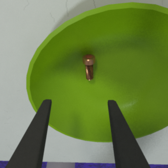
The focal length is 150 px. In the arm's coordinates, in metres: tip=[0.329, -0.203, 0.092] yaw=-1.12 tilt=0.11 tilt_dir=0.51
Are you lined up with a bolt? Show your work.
Bolt: pixel (89, 64)
Where the gripper would land: (80, 60)
Offset right in the image ≈ 0.008 m
Offset up in the image ≈ 0.004 m
Image right, in the arm's axes = (cos(yaw), sin(yaw)) = (cos(-1.12), sin(-1.12)) = (0.436, -0.900)
Image up, in the arm's axes = (-sin(yaw), cos(yaw)) = (0.900, 0.436)
Move = offset right × image right + offset up × image up = 0.008 × (0.436, -0.900) + 0.004 × (0.900, 0.436) = (0.007, -0.005) m
Target = tip + move = (0.329, -0.203) + (0.007, -0.005) = (0.336, -0.208) m
Distance to move = √(0.007² + (-0.005)²) = 0.009 m
Lined up (within 0.02 m)? 0.009 < 0.02, so yes
